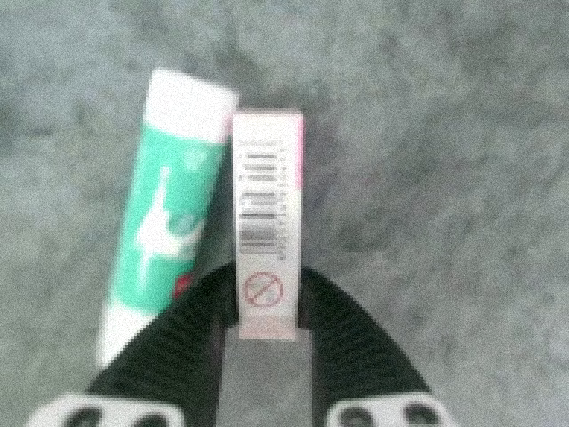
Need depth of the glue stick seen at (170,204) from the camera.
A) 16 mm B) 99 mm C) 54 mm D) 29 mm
B
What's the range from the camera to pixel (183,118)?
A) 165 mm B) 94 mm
B
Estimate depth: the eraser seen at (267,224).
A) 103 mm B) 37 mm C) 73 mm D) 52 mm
A
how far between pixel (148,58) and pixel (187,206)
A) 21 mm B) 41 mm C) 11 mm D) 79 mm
B
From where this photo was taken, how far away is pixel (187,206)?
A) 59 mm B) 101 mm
B
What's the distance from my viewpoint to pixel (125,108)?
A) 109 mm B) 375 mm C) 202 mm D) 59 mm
A
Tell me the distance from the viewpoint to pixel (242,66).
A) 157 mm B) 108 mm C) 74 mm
B
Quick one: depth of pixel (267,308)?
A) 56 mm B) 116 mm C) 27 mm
B
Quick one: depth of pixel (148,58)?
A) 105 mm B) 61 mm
A
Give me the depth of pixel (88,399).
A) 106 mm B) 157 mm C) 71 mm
C
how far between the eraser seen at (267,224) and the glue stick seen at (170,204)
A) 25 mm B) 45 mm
A
